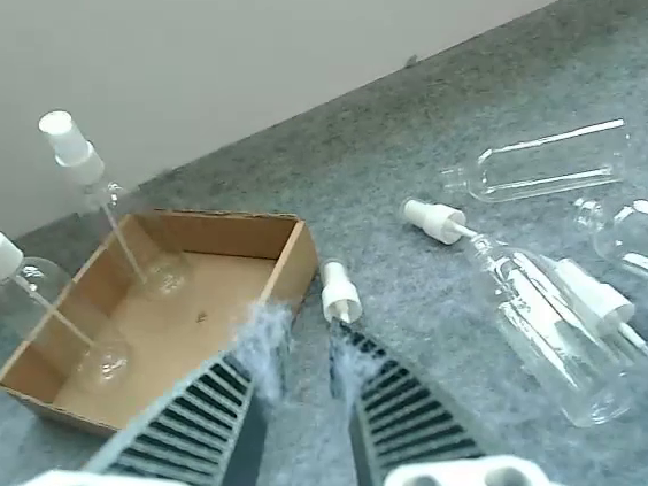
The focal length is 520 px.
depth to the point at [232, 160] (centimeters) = 48.5
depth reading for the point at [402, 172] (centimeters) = 40.4
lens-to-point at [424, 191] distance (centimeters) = 38.2
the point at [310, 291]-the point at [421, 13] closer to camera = point at [310, 291]
